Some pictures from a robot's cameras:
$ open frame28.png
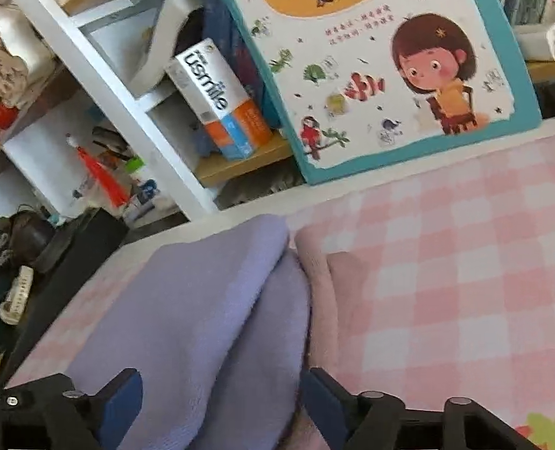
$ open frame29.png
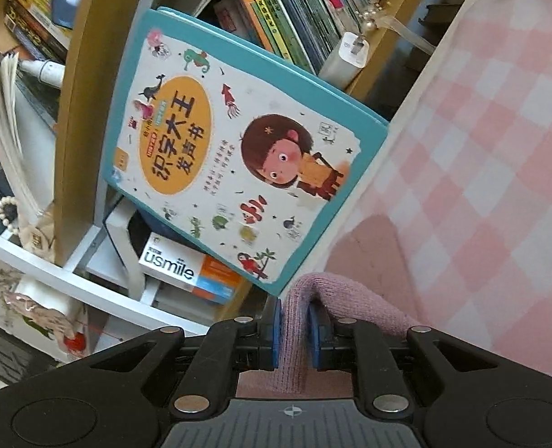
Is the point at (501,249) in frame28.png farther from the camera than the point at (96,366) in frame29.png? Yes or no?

Yes.

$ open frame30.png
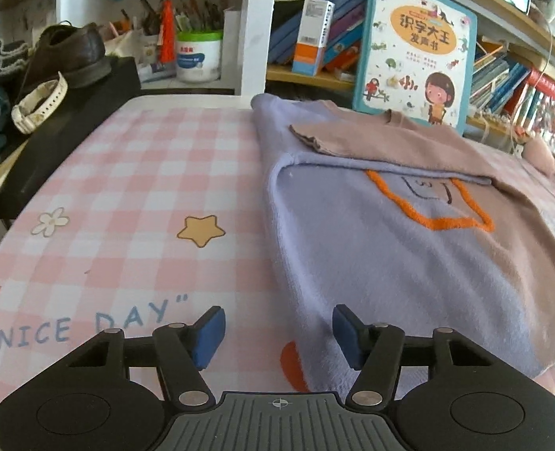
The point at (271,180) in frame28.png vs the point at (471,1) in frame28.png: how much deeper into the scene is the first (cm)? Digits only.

23.0

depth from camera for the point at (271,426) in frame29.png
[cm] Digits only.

5.0

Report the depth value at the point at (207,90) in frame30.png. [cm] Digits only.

51.7

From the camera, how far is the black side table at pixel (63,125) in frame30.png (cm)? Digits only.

27.6

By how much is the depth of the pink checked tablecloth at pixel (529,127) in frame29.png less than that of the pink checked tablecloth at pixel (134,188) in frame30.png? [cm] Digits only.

12.7

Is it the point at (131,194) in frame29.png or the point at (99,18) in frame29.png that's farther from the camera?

point at (131,194) in frame29.png

